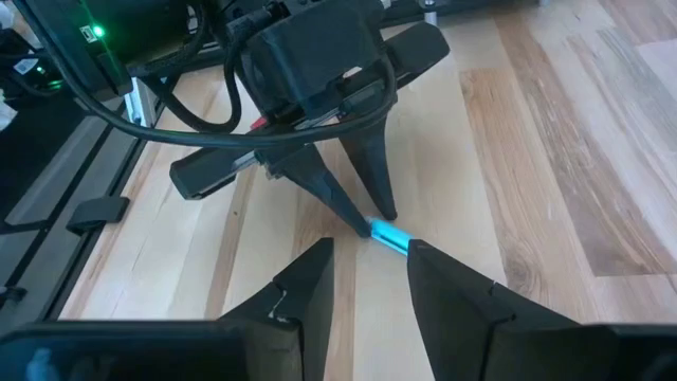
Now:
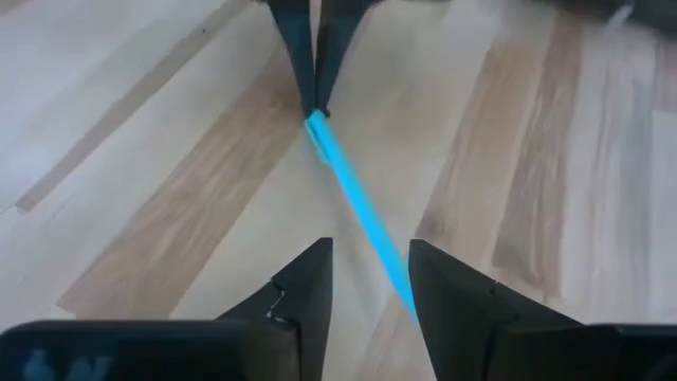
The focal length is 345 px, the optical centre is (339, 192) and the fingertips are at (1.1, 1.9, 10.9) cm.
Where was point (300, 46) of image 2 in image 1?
[333, 191]
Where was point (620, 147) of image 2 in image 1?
[630, 95]
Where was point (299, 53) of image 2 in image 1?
[334, 197]
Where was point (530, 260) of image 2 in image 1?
[627, 250]
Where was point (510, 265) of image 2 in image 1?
[613, 266]
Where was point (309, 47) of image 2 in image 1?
[339, 187]
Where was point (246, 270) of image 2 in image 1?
out of view
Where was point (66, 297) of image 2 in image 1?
out of view
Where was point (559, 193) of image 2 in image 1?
[607, 172]
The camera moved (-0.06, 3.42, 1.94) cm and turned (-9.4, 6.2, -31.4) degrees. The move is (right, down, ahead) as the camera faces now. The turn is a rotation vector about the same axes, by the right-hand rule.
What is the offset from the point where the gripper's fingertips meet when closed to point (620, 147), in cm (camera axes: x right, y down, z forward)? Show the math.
In image 1: (630, 95)
Lens distortion: small
Without the rotation = (630, 95) rotated by (9.4, -6.2, 31.4) degrees = (599, 195)
Shift in y = 195 - 147 = 48 px
Pixels from centre = 195 - 192 = 3 px
Depth = (focal length * move down - pixels from centre * move ahead) / shift = (345 * 3.42 - 3 * 1.94) / 48 = (1179.9 - 5.82) / 48 = 1174.08 / 48 = 24.5 cm
Right of the camera: about 20.2 cm
Down from the camera: about -3.2 cm
From the fingertips = (right, down, depth) - fingertips = (20.2, -3.2, 24.5) - (1.1, 1.9, 10.9) = (19.1, -5.1, 13.6) cm
Between the fingers? no
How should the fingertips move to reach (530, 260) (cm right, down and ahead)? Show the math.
In image 1: (627, 250)
Lens distortion: small
Without the rotation = (627, 250) rotated by (9.4, -6.2, 31.4) degrees = (511, 309)
Shift in y = 309 - 260 = 49 px
Pixels from centre = 309 - 192 = 117 px
Depth = (focal length * move down - pixels from centre * move ahead) / shift = (345 * 3.42 - 117 * 1.94) / 49 = (1179.9 - 226.98) / 49 = 952.92 / 49 = 19.4 cm
Right of the camera = (x - centre x) * depth / focal length = (530 - 339) * 19.4 / 345 = 10.7 cm
Down from the camera = (y - centre y) * depth / focal length = (260 - 192) * 19.4 / 345 = 3.8 cm
From the fingertips = (right, down, depth) - fingertips = (10.7, 3.8, 19.4) - (1.1, 1.9, 10.9) = (9.6, 1.9, 8.5) cm
Between the fingers? no
